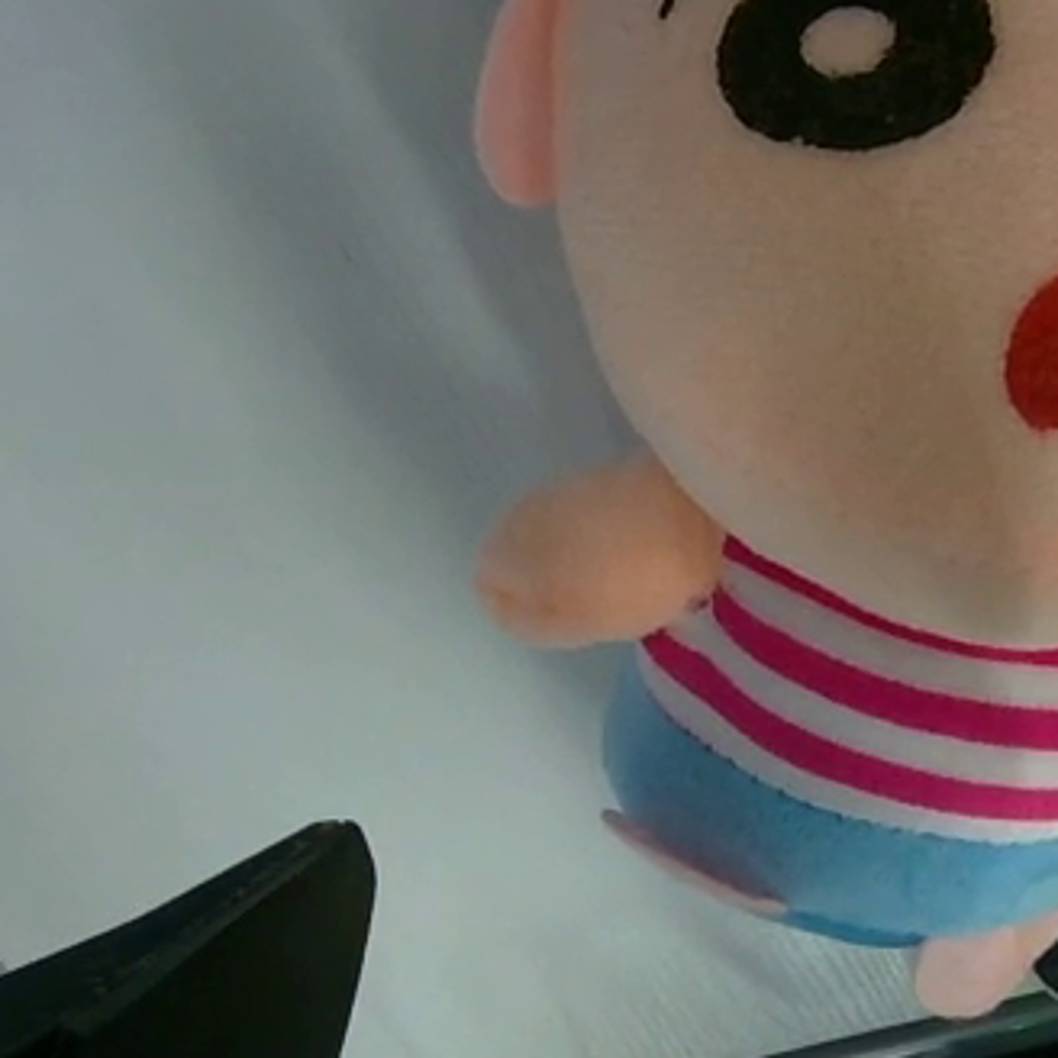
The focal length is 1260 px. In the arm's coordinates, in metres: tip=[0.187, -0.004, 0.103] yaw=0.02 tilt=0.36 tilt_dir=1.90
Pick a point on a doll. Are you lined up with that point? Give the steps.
Doll: at (1024, 337)
Going straight down, the gripper lands at: (748, 735)
Gap right in the image ~ 0.028 m
Gap up in the image ~ 0.062 m
Image right, in the arm's axes = (cos(yaw), sin(yaw)) = (cos(0.02), sin(0.02)) = (1.000, 0.020)
Image up, in the arm's axes = (-sin(yaw), cos(yaw)) = (-0.020, 1.000)
Move = gap right * image right + gap up * image up = 0.028 * (1.000, 0.020) + 0.062 * (-0.020, 1.000) = (0.027, 0.063) m
New position = tip + move = (0.187, -0.004) + (0.027, 0.063) = (0.214, 0.059) m
Length of the move = sqrt(0.027**2 + 0.063**2) = 0.069 m
Lined up (within 0.02 m)? 0.069 >= 0.02, so no
